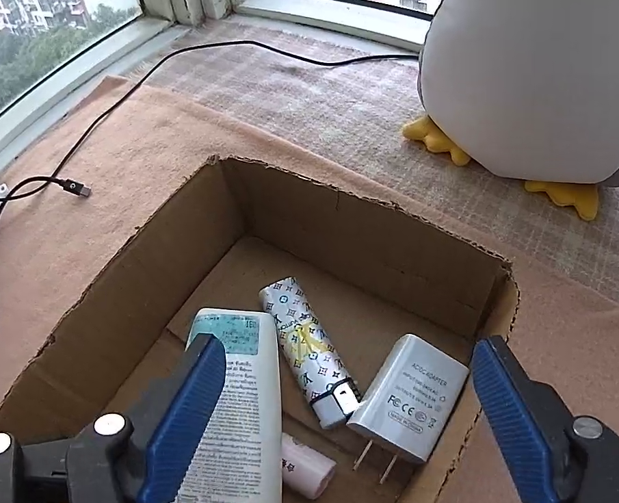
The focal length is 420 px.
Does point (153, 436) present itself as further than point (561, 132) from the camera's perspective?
No

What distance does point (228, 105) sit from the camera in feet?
1.18

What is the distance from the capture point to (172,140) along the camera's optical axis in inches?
13.22

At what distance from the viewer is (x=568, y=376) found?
0.614 ft

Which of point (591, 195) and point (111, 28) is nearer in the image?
point (591, 195)

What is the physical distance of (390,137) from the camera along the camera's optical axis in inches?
12.13

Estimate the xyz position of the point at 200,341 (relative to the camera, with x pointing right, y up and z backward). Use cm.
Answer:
(-2.9, -2.4, -10.8)

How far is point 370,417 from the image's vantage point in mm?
164

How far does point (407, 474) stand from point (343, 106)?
0.28m

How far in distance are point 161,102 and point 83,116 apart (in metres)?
0.10

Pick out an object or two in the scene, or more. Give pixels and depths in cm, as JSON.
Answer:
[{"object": "patterned lighter", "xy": [304, 343], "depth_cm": 20.1}, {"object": "white AC adapter", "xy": [410, 398], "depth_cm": 16.7}, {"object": "box", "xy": [277, 200], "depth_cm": 22.4}]

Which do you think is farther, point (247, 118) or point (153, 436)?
point (247, 118)

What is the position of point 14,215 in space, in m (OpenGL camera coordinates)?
(-0.271, 0.028, -0.317)

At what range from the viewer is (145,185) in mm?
309

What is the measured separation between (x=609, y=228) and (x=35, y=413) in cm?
36.3

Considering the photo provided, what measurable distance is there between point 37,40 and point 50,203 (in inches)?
9.10

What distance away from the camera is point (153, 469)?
6.8 centimetres

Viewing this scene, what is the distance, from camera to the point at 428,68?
0.26 m
